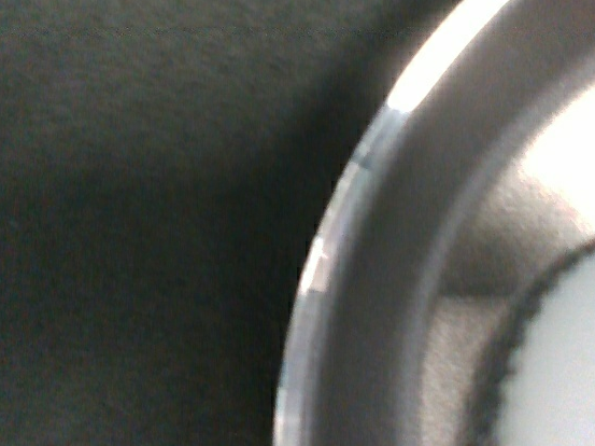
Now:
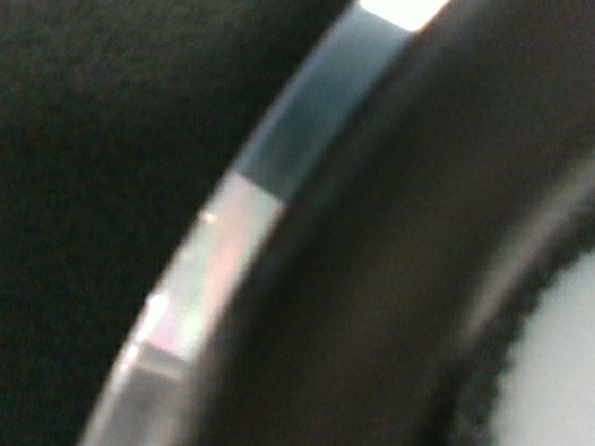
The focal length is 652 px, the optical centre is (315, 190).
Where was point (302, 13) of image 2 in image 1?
[400, 14]
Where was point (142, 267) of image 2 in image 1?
[312, 148]
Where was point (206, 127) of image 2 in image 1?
[347, 74]
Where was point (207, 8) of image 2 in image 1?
[349, 10]
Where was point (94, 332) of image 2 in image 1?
[286, 181]
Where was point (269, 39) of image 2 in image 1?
[382, 27]
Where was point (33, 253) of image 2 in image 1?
[255, 139]
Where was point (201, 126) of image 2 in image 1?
[344, 73]
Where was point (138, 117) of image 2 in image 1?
[311, 68]
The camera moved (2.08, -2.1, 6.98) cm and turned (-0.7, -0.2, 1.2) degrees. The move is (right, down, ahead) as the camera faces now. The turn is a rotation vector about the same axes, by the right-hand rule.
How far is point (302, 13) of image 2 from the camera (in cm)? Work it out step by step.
Match in image 1: (400, 14)
Lens distortion: small
Corrected for the turn = (400, 14) rotated by (0.7, 0.2, -1.2) degrees = (399, 4)
Disparity in x = 399 − 302 = 97 px
Pixels from centre = 399 − 315 = 84 px
Depth = (focal length × move right − pixels from centre × move ahead) ÷ disparity = (652 × 2.08 − 84 × 6.98) ÷ 97 = (1356.16 − 586.32) ÷ 97 = 769.84 ÷ 97 = 7.9 cm
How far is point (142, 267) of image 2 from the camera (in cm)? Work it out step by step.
Match in image 1: (312, 148)
Lens distortion: small
Corrected for the turn = (312, 148) rotated by (0.7, 0.2, -1.2) degrees = (313, 140)
Disparity in x = 313 − 142 = 171 px
Pixels from centre = 313 − 315 = -2 px
Depth = (focal length × move right − pixels from centre × move ahead) ÷ disparity = (652 × 2.08 − (-2) × 6.98) ÷ 171 = (1356.16 − (-13.96)) ÷ 171 = 1370.12 ÷ 171 = 8.0 cm
